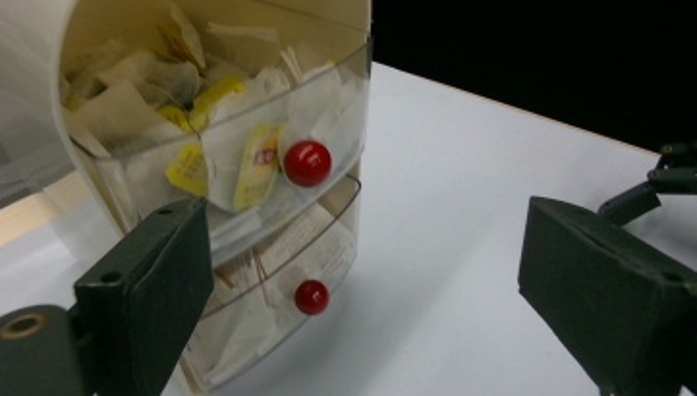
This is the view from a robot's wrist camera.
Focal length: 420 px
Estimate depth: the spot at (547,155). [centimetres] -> About 40.7 cm.
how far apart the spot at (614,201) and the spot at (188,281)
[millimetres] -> approx 322 mm
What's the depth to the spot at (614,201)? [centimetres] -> Depth: 31.2 cm.
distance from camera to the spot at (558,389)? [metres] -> Close to 0.238 m.
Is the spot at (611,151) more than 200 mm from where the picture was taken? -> yes
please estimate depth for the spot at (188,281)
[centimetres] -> Looks like 8.5 cm.
